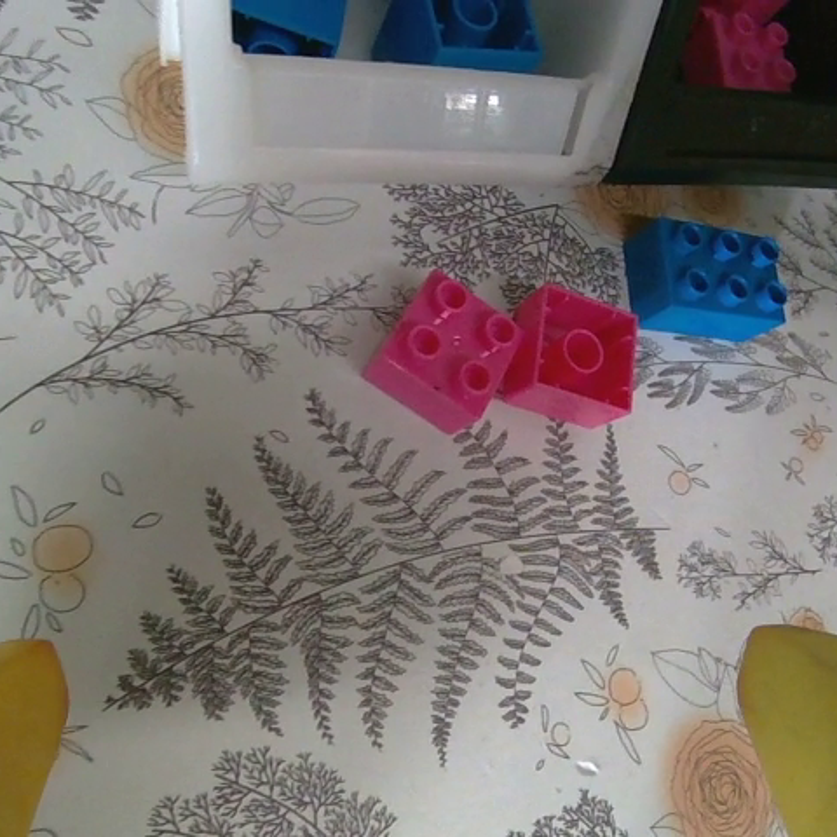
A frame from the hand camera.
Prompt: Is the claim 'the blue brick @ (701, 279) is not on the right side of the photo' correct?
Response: No

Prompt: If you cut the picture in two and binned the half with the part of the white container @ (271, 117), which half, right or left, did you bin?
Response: Left

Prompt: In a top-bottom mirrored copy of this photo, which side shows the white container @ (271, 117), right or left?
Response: Left

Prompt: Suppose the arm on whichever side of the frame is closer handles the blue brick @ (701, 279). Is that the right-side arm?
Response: Yes

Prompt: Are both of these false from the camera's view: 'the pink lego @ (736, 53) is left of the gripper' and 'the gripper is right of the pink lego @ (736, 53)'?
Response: Yes

